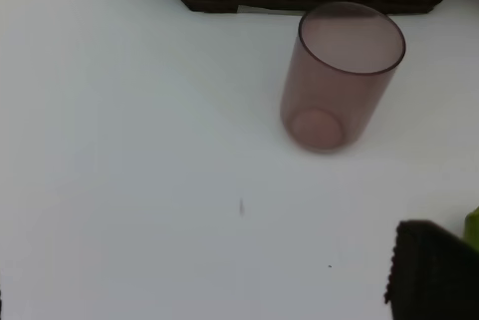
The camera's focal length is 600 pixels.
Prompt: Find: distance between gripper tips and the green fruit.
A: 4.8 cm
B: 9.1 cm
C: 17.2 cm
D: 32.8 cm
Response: D: 32.8 cm

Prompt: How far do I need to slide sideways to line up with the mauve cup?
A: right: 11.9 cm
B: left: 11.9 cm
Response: A: right: 11.9 cm

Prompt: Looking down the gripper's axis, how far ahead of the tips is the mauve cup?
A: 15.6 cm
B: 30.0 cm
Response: B: 30.0 cm

